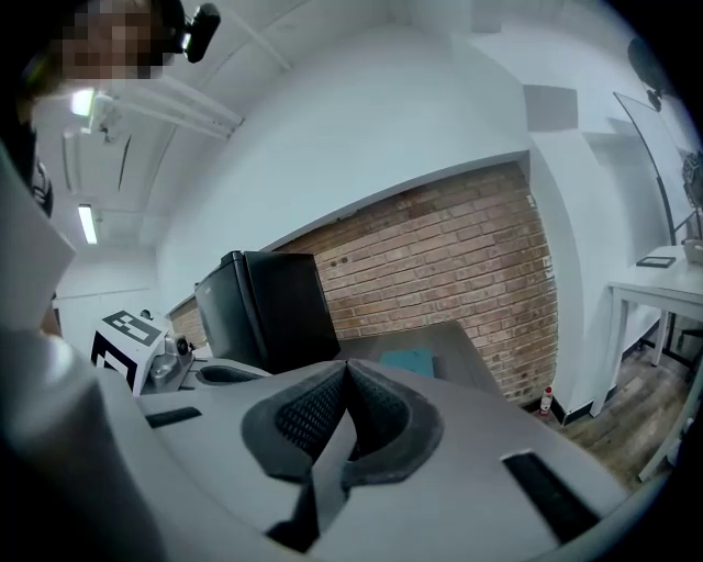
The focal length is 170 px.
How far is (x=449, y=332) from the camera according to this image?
611 mm

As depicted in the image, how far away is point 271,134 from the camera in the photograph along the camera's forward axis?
919 mm

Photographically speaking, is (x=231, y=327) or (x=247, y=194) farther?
(x=247, y=194)

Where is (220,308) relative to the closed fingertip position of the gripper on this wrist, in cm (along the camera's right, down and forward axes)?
(-41.0, 5.0, 34.2)

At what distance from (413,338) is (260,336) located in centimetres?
60.0

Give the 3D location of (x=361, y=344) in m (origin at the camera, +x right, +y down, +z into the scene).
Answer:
(0.059, 0.334, 0.789)

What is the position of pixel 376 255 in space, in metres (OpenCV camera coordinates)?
(0.135, -0.113, 0.844)

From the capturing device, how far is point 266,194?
943 millimetres

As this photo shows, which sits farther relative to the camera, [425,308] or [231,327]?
[425,308]

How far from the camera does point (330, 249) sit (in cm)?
94.3

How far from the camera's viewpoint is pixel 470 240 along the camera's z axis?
2.187ft

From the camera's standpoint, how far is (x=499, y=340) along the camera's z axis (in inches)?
24.63

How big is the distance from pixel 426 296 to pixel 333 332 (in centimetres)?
47.2

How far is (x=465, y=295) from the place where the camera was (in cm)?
68.9

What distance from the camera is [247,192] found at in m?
1.020

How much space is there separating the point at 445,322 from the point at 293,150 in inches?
50.73

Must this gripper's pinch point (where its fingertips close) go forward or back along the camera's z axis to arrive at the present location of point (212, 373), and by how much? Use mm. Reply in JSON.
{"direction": "forward", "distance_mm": 34}

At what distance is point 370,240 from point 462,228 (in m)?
0.459

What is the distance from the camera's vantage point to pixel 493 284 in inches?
24.96

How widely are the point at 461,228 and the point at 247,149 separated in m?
1.623

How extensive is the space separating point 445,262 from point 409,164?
47.9cm

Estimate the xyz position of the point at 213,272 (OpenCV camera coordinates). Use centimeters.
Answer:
(-42.8, -1.4, 43.5)

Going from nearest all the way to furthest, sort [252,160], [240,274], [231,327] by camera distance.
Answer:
1. [240,274]
2. [231,327]
3. [252,160]

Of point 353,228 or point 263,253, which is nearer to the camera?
point 263,253

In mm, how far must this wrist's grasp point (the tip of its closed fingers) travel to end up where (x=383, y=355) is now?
438

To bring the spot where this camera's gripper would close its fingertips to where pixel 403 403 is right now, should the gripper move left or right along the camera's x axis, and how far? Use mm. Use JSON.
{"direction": "right", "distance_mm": 28}

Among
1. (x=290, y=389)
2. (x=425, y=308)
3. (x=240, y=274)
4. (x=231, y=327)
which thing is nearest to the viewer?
(x=290, y=389)
